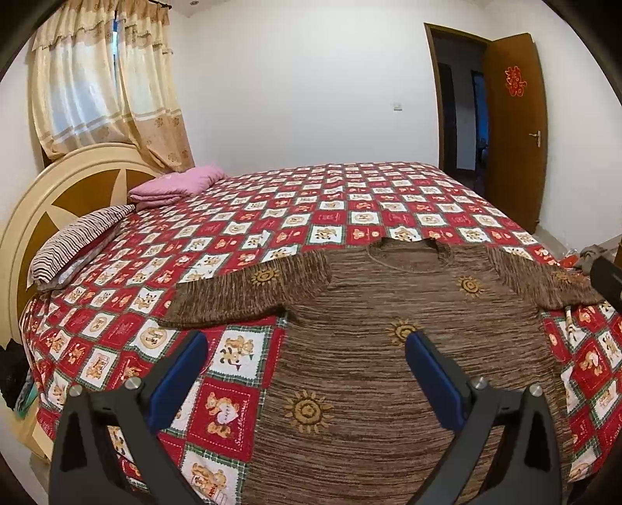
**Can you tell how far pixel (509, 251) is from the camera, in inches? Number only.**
15.6

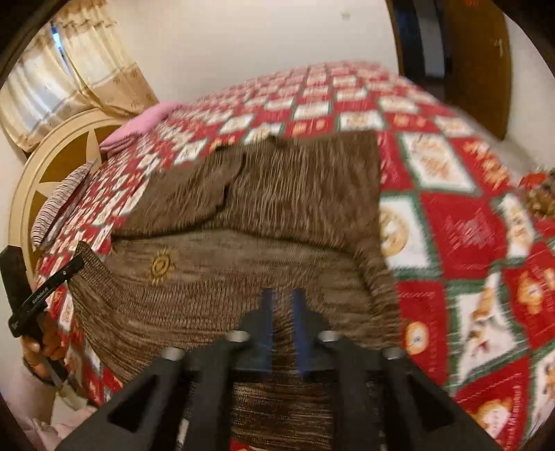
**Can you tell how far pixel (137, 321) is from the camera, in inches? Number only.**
7.1

